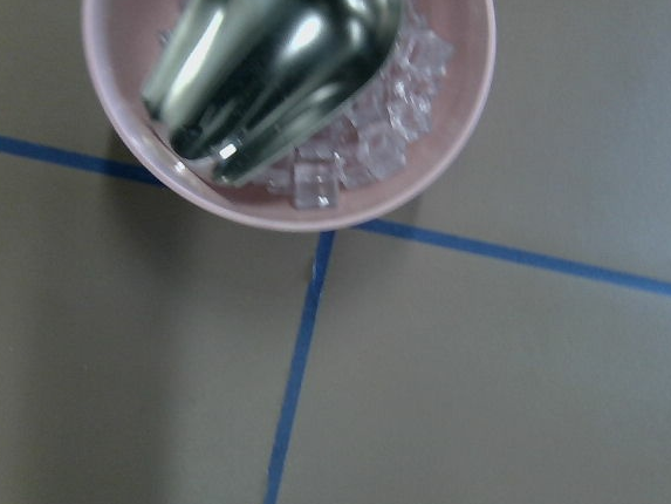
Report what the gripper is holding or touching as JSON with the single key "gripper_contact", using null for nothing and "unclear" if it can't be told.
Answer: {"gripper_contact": "unclear"}
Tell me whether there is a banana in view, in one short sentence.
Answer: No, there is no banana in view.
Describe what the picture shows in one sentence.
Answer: A pink bowl of clear cubes with a shiny metal scoop-like object in it sits on a grey surface marked with blue lines.
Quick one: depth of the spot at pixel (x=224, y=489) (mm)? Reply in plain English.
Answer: About 357 mm.
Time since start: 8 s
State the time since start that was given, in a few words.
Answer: 8 seconds
